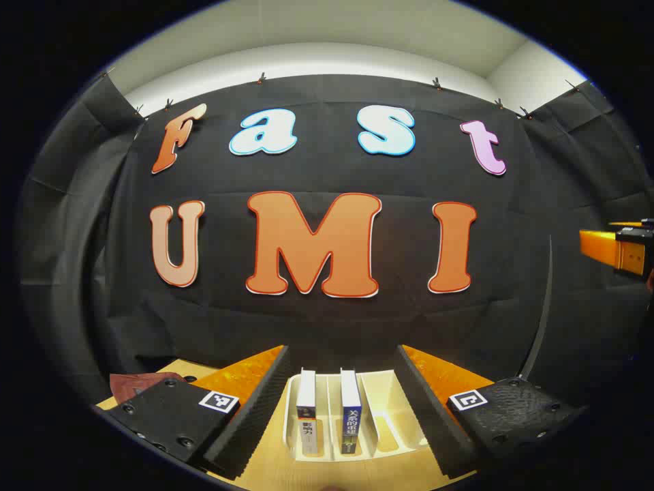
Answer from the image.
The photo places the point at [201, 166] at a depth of 640 millimetres.
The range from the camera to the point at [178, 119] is 647 millimetres.
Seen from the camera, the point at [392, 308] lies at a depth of 609 millimetres.
